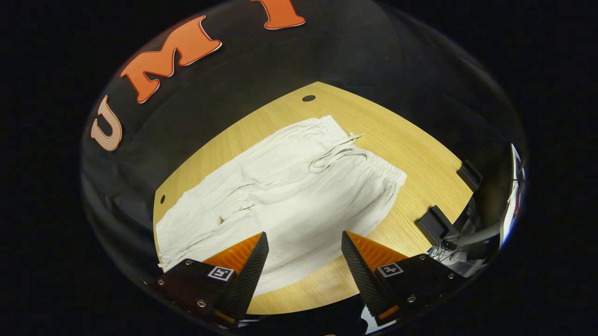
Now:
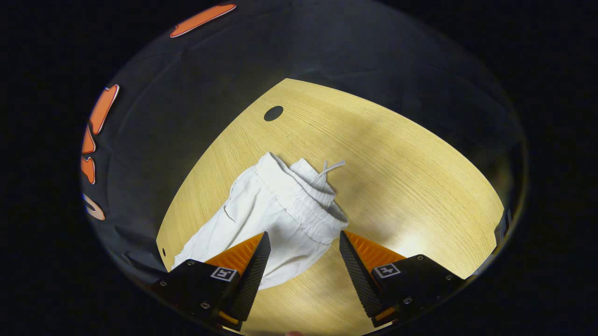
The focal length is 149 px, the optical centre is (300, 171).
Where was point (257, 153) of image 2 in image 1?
[298, 116]
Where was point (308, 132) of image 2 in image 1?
[333, 110]
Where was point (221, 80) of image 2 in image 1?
[279, 69]
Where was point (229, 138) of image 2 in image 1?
[273, 109]
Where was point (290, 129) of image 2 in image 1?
[321, 108]
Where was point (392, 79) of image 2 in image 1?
[393, 93]
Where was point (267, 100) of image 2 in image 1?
[304, 91]
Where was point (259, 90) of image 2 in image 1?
[299, 84]
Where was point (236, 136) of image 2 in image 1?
[279, 108]
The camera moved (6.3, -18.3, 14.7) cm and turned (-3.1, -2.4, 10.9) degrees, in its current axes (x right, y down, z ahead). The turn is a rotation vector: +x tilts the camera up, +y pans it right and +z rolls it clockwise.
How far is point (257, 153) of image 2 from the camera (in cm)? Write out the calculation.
In image 1: (298, 116)
Lens distortion: too large to triangulate
Depth ≈ 30.8 cm
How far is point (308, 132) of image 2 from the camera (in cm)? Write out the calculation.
In image 1: (333, 110)
Lens distortion: too large to triangulate
Depth ≈ 27.5 cm
